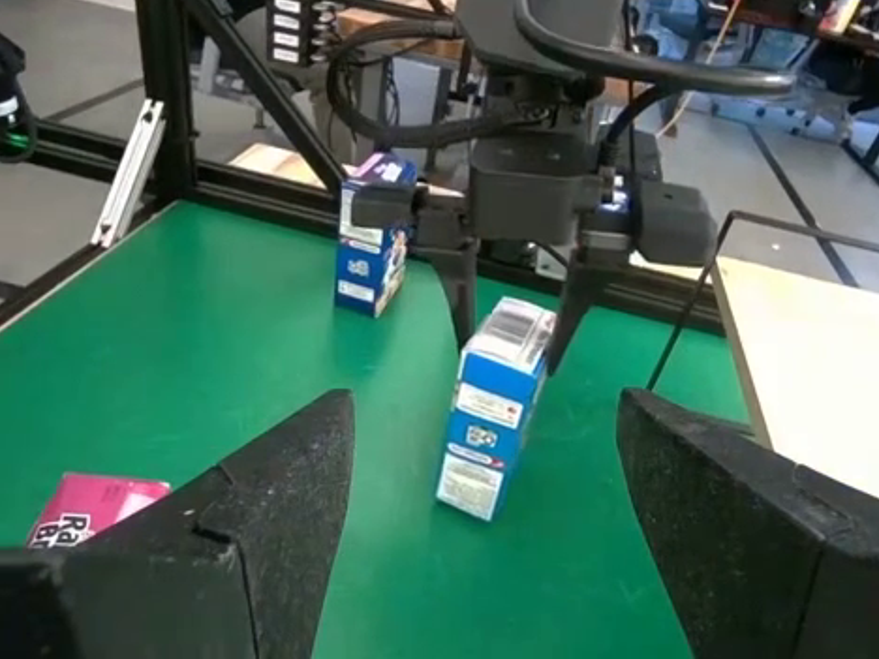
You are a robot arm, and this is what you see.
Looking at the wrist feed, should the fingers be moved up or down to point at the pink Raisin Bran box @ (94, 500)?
down

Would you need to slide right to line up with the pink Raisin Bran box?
no

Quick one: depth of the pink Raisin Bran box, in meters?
0.226 m

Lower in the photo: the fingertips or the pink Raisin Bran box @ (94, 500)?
the pink Raisin Bran box @ (94, 500)

